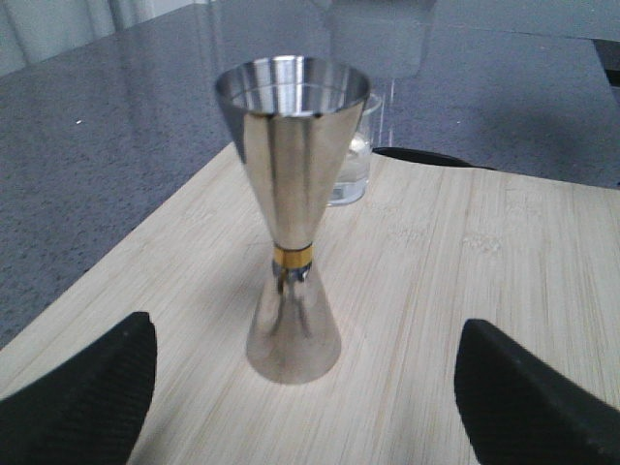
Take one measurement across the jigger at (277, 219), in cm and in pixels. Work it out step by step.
Real size ≈ 12.3 cm
Edges: (260, 373), (296, 57)
Apparent size = √((296 - 260)² + (373 - 57)²) = 318 px
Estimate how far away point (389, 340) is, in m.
0.211
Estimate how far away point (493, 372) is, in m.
0.095
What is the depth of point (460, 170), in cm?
33.3
